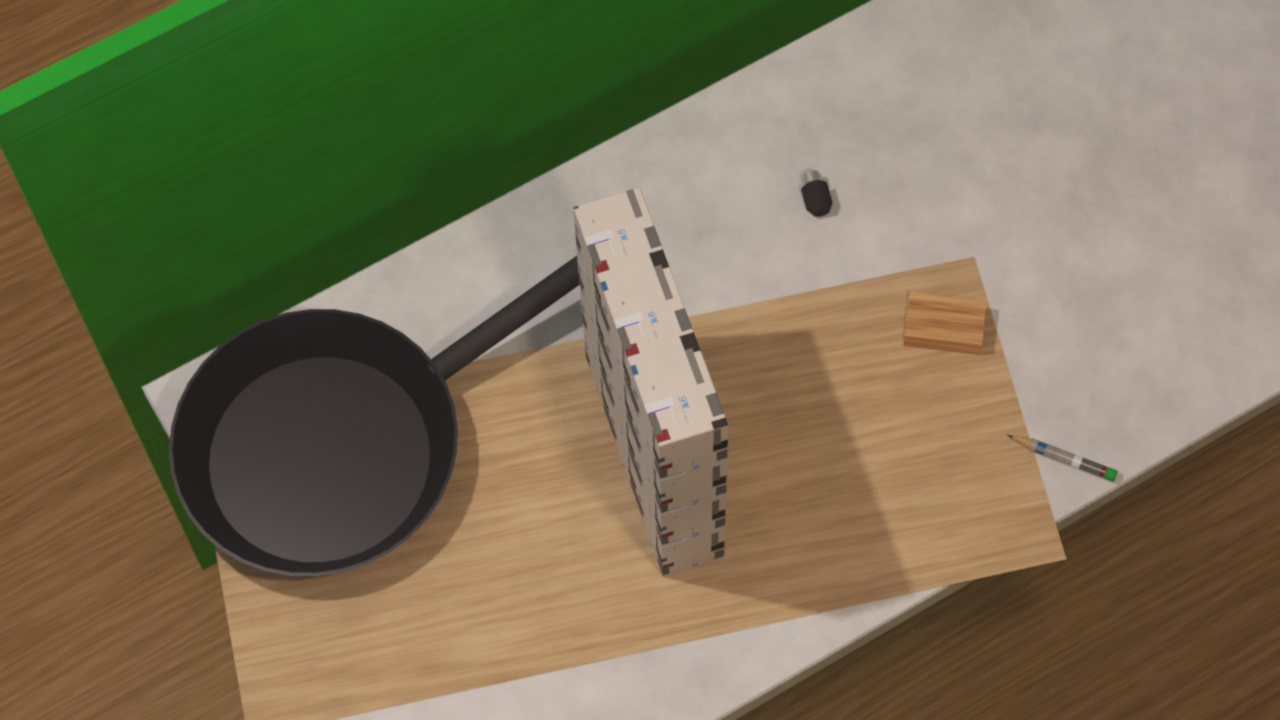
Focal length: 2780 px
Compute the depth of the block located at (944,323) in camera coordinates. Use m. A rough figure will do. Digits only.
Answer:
2.4
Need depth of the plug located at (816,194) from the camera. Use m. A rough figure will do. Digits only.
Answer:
2.4
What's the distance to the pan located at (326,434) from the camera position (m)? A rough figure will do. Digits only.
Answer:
2.4
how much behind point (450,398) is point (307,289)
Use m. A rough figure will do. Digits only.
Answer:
0.4
